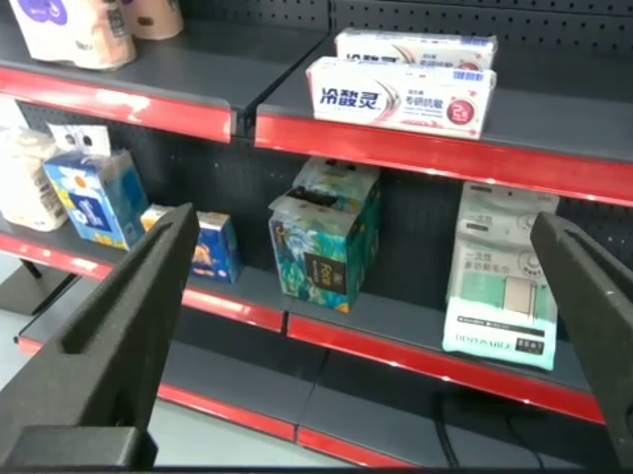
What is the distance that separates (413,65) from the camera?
0.460m

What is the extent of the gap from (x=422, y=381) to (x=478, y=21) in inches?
30.65

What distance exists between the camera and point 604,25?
58.8 centimetres

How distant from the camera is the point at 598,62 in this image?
592mm

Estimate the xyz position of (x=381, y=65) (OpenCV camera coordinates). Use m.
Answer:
(0.070, -0.184, 0.463)

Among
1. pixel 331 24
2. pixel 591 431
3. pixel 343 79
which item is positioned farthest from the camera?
pixel 591 431

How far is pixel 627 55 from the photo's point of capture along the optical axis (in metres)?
0.600

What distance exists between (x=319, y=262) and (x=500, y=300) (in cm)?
30.2

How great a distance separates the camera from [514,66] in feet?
1.952

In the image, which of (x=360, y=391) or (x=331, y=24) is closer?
(x=331, y=24)

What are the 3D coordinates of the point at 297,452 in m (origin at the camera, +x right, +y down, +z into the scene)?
(-0.046, 0.508, 1.014)

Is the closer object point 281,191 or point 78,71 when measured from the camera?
point 78,71

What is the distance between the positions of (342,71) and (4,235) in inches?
35.34

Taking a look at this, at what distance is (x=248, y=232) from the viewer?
0.935 meters

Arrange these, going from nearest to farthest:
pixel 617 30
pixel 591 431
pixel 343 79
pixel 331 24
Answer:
pixel 343 79, pixel 617 30, pixel 331 24, pixel 591 431

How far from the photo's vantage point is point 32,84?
0.629m

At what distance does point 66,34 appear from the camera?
1.965 ft

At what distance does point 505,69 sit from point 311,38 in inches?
12.02

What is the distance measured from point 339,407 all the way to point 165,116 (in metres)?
0.738

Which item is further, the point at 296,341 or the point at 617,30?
the point at 296,341

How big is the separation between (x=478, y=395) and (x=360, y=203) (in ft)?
2.014

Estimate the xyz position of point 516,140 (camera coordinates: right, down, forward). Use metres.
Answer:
(0.207, -0.101, 0.443)

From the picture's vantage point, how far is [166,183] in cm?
103.4
